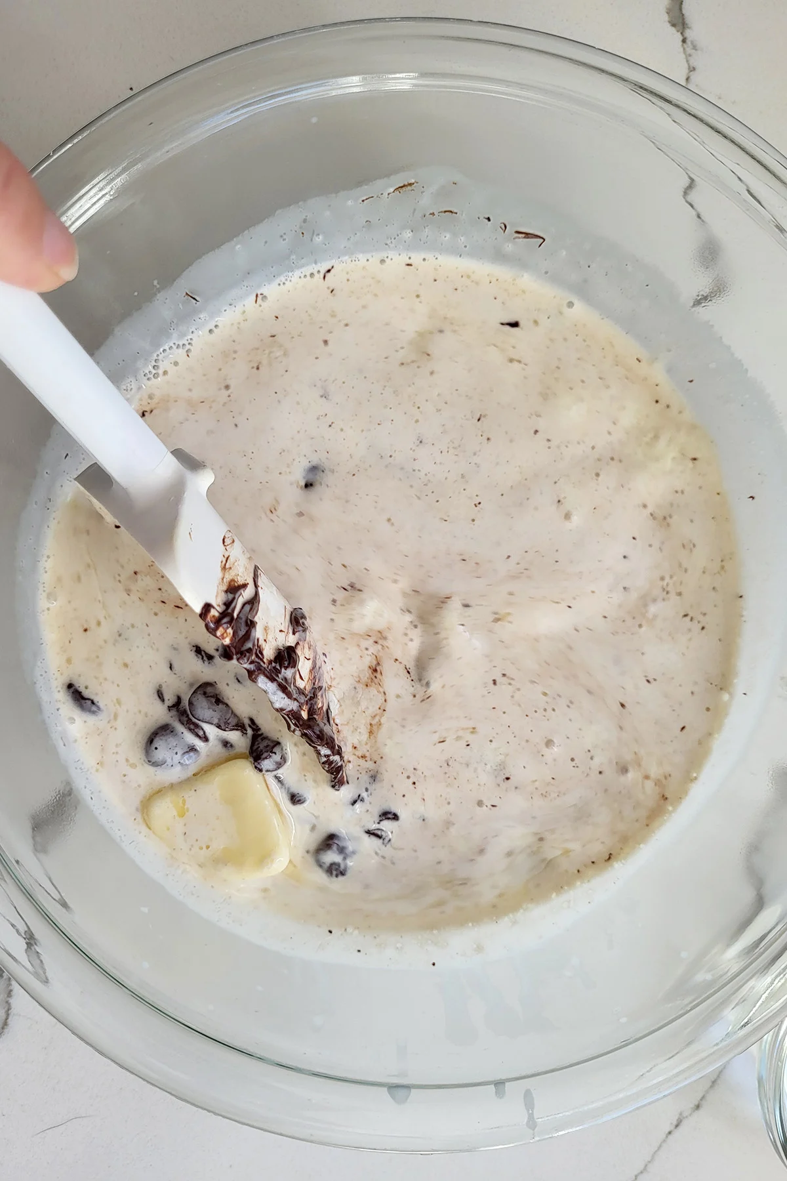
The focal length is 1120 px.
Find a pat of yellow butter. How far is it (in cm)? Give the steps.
Pixel: (223, 822)
Edge pixels: (144, 800), (292, 844)
Size in pixels = sqrt((292 - 144)^2 + (844 - 800)^2) = 154 px
True size: about 3.6 cm
Depth = focal length * true size / size in pixels = 1120 * 3.6 / 154 = 26.2 cm
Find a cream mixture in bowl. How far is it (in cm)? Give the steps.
Pixel: (414, 593)
Edge pixels: (174, 886), (631, 342)
Size in pixels = sqrt((631 - 174)^2 + (886 - 342)^2) = 710 px
True size: about 16.6 cm
Depth = focal length * true size / size in pixels = 1120 * 16.6 / 710 = 26.2 cm
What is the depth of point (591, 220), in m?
0.265
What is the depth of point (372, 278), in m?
0.270
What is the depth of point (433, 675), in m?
0.260
